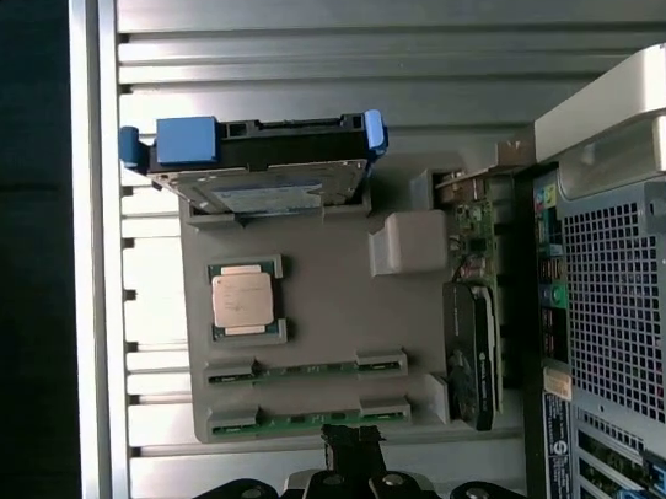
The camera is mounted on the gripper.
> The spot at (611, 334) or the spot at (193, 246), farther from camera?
The spot at (193, 246)
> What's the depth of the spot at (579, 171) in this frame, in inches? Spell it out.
Twelve inches
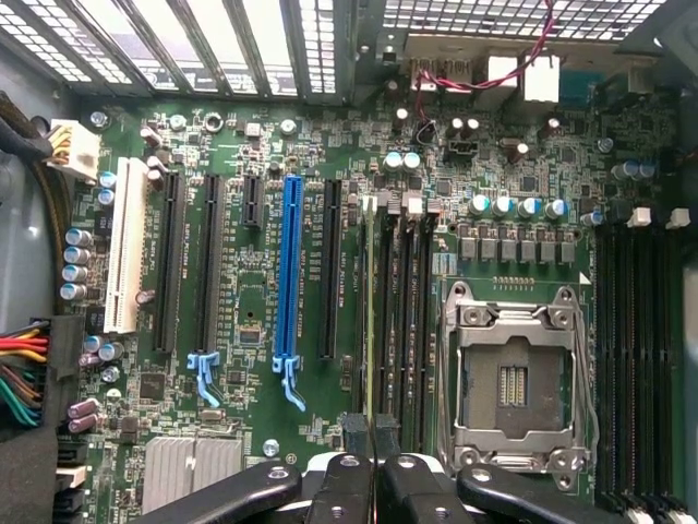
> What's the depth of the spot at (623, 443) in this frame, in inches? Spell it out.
Eight inches
